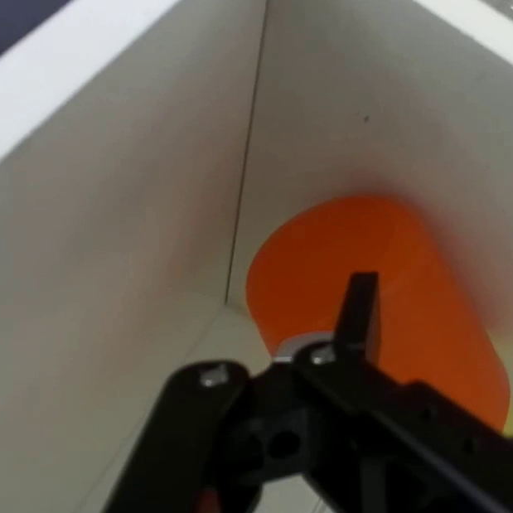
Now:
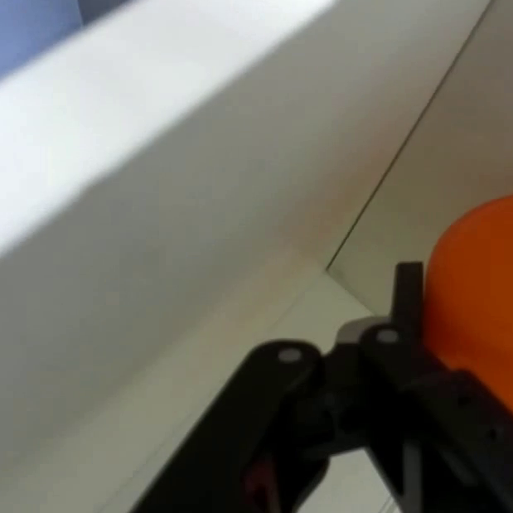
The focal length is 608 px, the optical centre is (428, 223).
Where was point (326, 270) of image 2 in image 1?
[225, 304]
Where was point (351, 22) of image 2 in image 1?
[5, 192]
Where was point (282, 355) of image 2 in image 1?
on the gripper
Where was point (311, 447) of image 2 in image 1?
on the gripper
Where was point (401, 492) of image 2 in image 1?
on the gripper
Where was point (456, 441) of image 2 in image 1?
on the gripper
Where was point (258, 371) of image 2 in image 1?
on the gripper
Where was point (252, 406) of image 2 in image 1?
on the gripper
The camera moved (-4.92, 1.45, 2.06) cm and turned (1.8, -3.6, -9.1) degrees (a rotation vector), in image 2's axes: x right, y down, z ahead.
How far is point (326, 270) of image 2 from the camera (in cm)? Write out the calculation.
In image 1: (225, 304)
Lens distortion: small
Corrected for the turn = (225, 304) rotated by (-1.8, 3.6, 9.1) degrees = (254, 292)
Shift in x = 254 - 326 = -72 px
Pixels from centre = 254 - 428 = -174 px
Depth = (focal length * move right - pixels from centre * move ahead) / shift = (608 * (-4.92) - (-174) * 2.06) / (-72) = (-2991.36 - (-358.44)) / (-72) = -2632.92 / (-72) = 36.6 cm
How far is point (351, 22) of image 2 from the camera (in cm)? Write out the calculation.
In image 1: (5, 192)
Lens distortion: small
Corrected for the turn = (5, 192) rotated by (-1.8, 3.6, 9.1) degrees = (68, 151)
Shift in x = 68 - 351 = -283 px
Pixels from centre = 68 - 428 = -360 px
Depth = (focal length * move right - pixels from centre * move ahead) / shift = (608 * (-4.92) - (-360) * 2.06) / (-283) = (-2991.36 - (-741.6)) / (-283) = -2249.76 / (-283) = 7.9 cm
